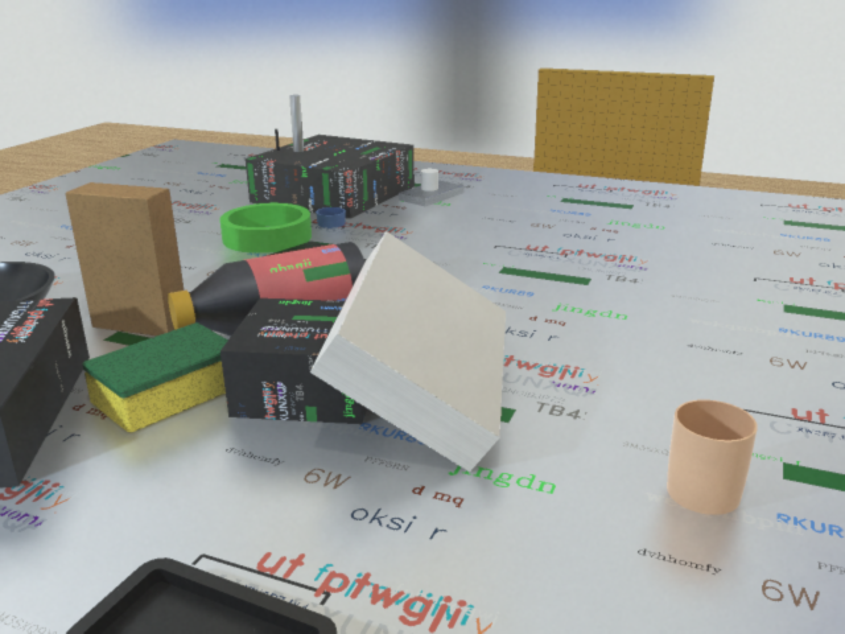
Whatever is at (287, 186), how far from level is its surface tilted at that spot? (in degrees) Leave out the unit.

90

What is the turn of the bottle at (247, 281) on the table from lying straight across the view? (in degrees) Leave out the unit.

27

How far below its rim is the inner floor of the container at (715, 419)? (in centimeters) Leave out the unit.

4.3

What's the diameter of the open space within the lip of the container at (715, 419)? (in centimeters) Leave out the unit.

3.9

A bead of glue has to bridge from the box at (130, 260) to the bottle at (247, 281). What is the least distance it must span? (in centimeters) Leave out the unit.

0.8

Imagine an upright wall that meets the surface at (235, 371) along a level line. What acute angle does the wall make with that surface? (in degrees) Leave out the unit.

0

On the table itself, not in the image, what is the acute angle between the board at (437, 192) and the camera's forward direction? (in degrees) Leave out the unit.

41

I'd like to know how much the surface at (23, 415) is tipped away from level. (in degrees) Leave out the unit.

90

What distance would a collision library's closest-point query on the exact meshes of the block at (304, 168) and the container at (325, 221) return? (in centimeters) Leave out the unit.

0.8

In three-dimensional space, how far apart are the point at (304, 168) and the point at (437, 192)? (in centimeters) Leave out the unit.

16.2

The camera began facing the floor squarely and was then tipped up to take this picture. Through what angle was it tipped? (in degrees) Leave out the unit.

65

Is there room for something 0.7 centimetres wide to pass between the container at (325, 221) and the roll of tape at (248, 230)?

Yes.

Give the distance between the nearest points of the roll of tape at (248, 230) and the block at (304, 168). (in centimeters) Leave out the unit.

4.7

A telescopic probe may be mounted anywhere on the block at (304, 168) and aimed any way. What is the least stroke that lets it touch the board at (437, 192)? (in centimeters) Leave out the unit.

1.3

